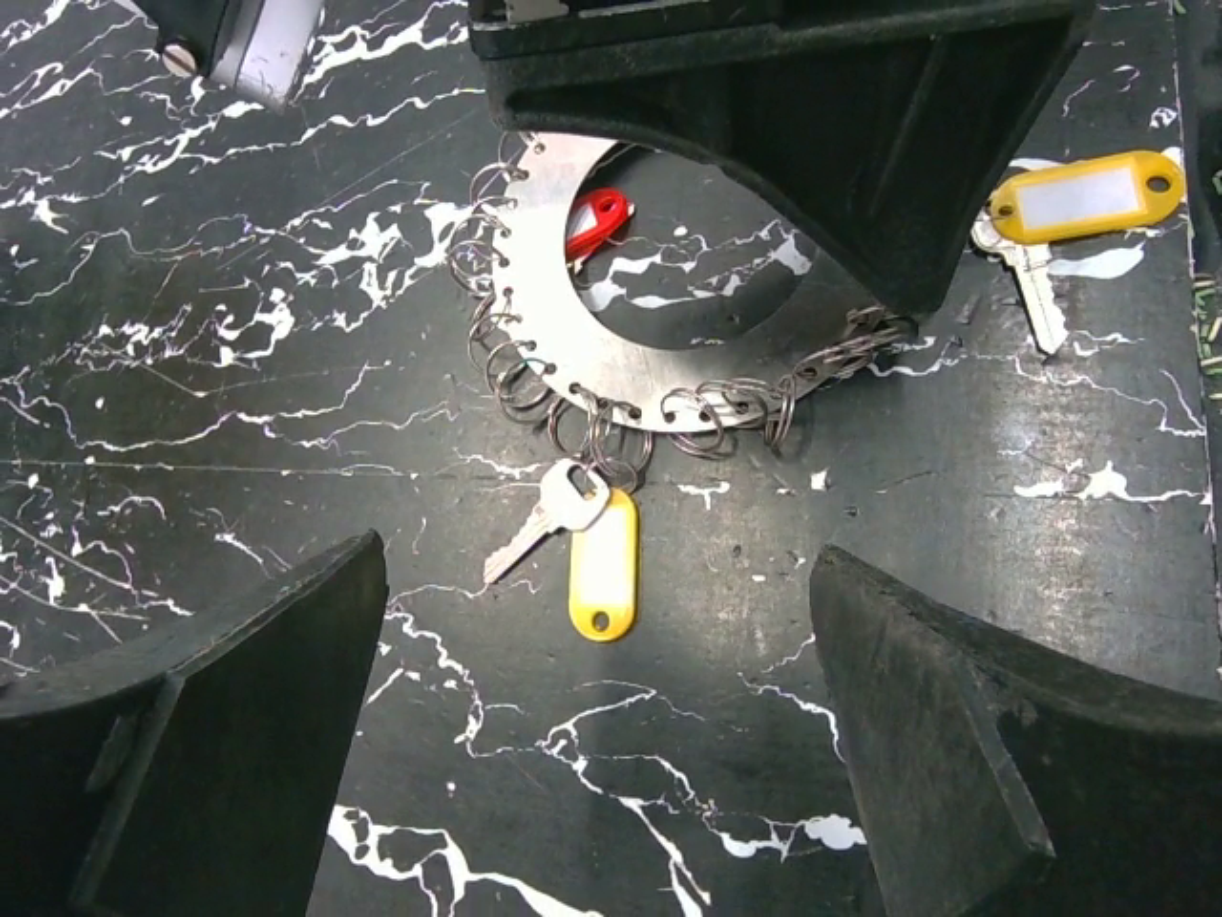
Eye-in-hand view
Going left to right through the image, is the red tag @ (598, 220) the first of the red tag @ (598, 220) and the yellow tag @ (1081, 197) you would count?
Yes
If a cover slid in from the right edge of the image, would the yellow tag @ (1081, 197) be hidden before or after the red tag @ (598, 220)?
Before
